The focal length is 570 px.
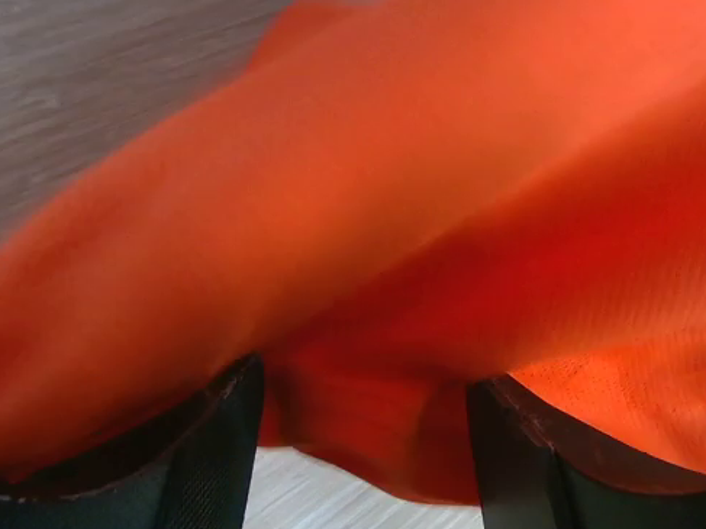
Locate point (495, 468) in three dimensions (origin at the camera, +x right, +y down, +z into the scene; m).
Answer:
(0.029, 0.042, 0.113)

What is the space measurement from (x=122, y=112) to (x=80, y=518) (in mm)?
216

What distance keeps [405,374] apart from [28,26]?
0.196m

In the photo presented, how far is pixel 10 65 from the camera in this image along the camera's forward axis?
221 millimetres

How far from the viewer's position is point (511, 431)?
100 millimetres

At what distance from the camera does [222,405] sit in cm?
10.9

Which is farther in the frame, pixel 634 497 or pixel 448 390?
pixel 448 390

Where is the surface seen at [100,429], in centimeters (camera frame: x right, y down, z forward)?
(-5.0, 3.3, 11.3)

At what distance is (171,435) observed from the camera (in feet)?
0.304

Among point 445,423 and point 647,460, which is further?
point 445,423

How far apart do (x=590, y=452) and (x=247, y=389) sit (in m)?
0.077

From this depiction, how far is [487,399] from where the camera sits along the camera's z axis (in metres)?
0.119

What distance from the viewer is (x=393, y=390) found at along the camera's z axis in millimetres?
140

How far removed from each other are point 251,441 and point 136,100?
16.9 cm

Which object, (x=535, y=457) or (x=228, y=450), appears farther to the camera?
(x=228, y=450)

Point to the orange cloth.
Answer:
[496, 165]

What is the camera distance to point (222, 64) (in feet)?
0.848

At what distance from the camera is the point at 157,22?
244 mm
